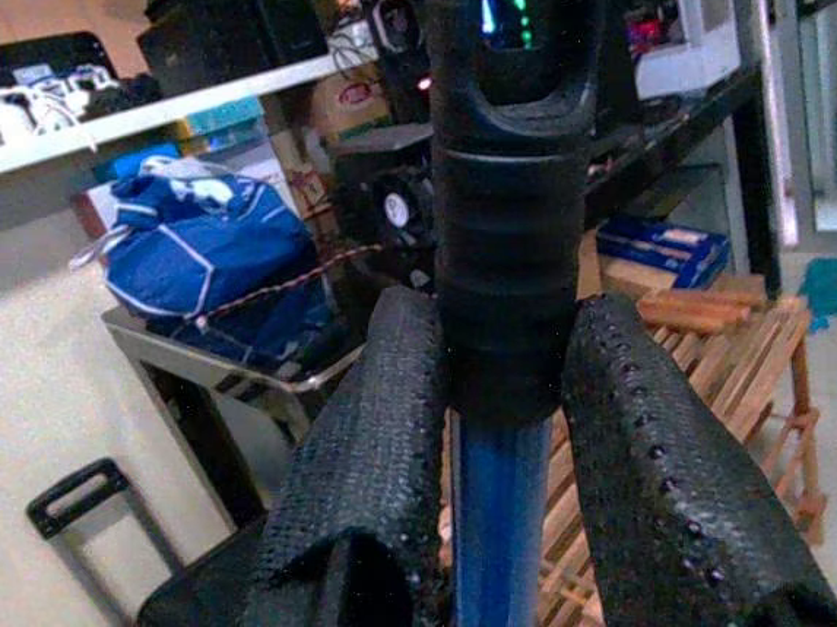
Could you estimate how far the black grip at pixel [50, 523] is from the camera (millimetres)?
Maybe 1021 mm.
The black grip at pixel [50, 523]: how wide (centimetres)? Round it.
It measures about 8 cm.
